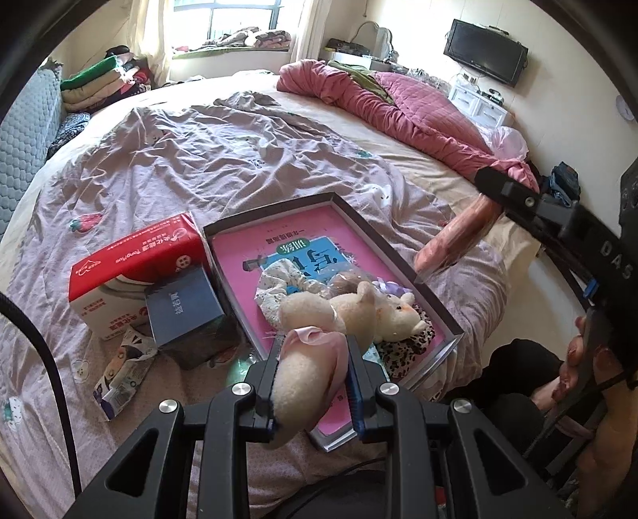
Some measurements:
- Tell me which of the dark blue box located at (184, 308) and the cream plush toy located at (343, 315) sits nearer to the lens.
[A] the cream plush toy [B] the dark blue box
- [A]
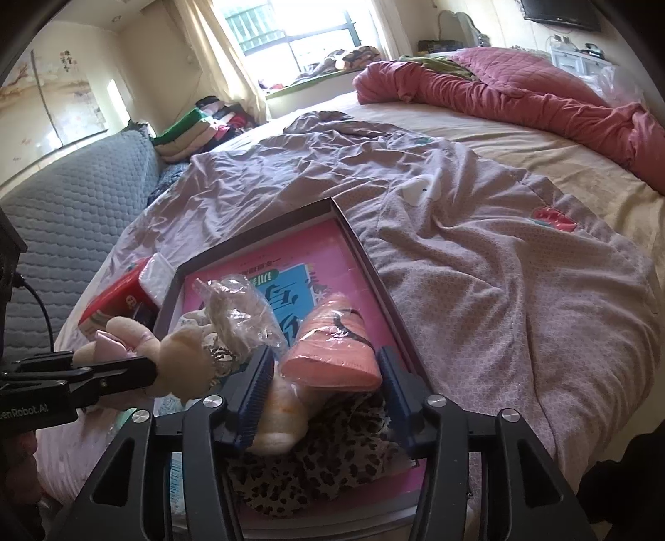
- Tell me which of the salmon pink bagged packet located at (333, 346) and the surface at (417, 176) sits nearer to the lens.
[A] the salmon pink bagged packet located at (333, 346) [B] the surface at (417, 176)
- [A]
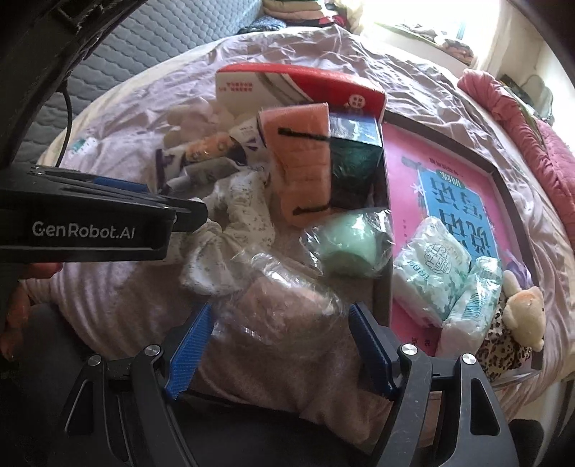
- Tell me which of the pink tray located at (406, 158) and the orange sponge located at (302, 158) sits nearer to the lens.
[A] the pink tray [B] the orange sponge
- [B]
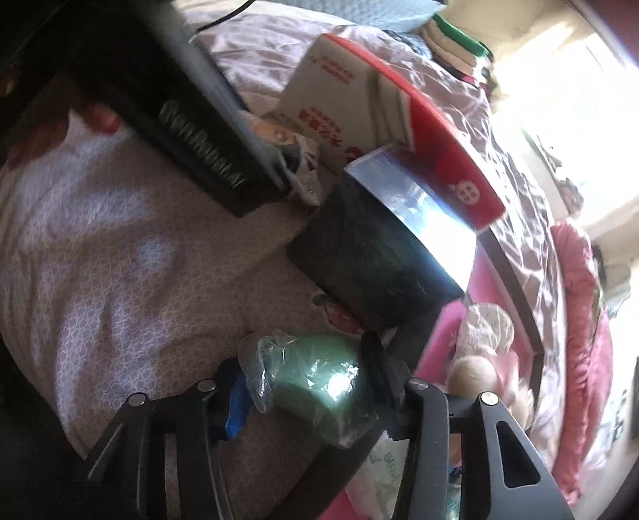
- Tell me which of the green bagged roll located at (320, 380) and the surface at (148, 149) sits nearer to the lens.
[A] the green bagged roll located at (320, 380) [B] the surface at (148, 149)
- [A]
